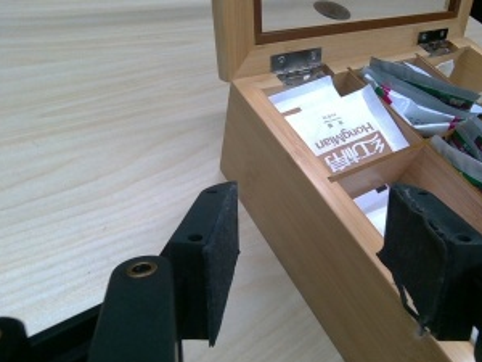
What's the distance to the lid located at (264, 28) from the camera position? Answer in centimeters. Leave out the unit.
19.7
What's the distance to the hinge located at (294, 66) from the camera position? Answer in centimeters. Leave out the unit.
21.0
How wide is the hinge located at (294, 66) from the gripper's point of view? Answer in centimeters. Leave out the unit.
2.1
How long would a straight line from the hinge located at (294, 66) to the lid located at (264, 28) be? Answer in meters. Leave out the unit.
0.028
